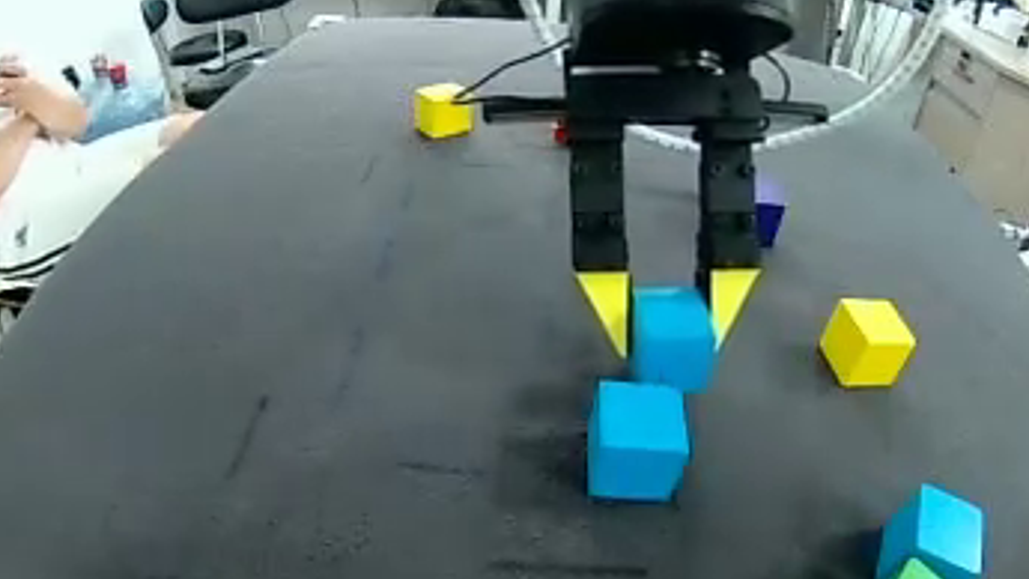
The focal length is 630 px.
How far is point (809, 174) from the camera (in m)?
0.421
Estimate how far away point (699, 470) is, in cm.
23.2
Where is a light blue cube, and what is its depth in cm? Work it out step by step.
Pixel: (675, 341)
Edges: (630, 340), (714, 340)
Size in pixels = 714 - 630 = 84 px
Real size ≈ 3.2 cm
Depth = focal length × real size / size in pixels = 630 × 3.2 / 84 = 24.0 cm
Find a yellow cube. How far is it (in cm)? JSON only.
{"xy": [866, 341], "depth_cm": 24.7}
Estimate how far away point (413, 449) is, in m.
0.233
